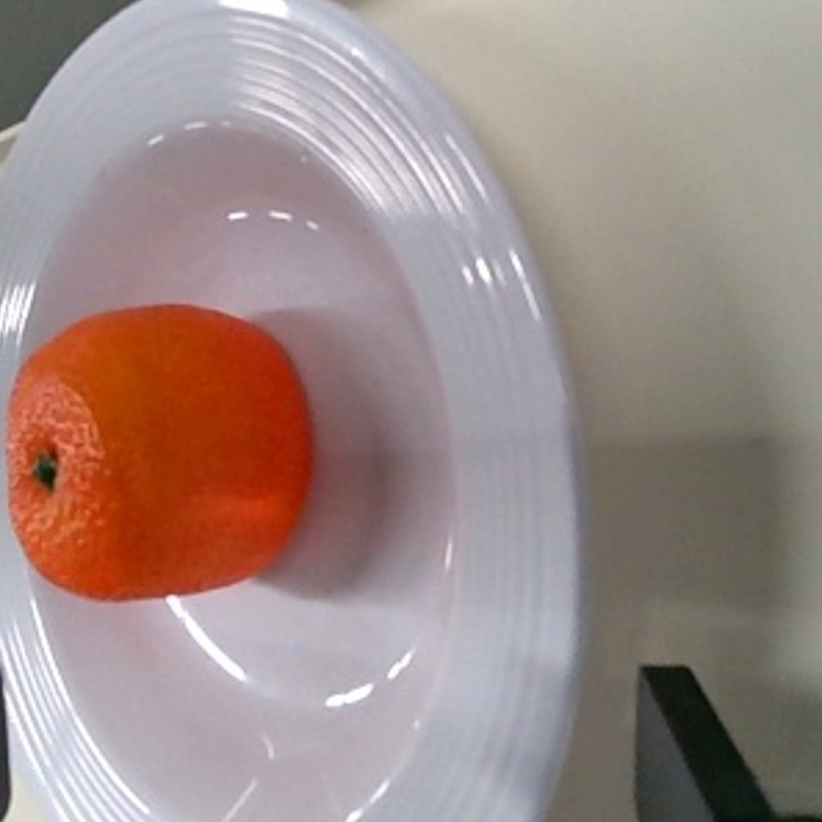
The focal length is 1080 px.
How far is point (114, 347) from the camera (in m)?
0.23
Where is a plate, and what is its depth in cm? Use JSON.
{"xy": [291, 770], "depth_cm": 25.2}
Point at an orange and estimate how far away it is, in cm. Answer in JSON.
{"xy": [156, 424], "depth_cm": 22.3}
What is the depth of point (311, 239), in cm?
26.3
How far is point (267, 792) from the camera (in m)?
0.25
